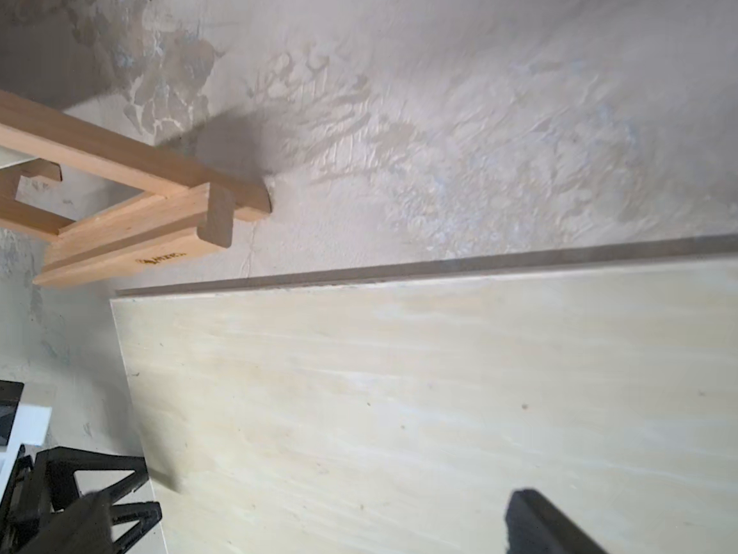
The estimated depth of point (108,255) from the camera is 0.22 meters.
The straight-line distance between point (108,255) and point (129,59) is 0.13 meters.
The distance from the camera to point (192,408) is 0.31 meters.
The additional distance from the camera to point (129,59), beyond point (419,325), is 0.06 meters.
